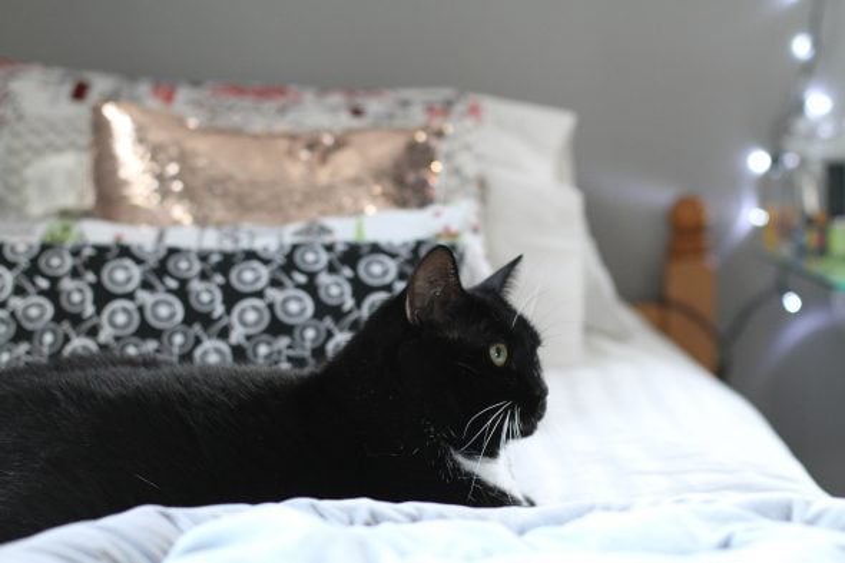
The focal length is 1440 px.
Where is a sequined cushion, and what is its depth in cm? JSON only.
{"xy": [252, 171], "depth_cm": 185.0}
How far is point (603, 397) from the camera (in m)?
1.786
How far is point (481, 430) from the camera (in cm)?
138.6
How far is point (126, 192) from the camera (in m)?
1.830
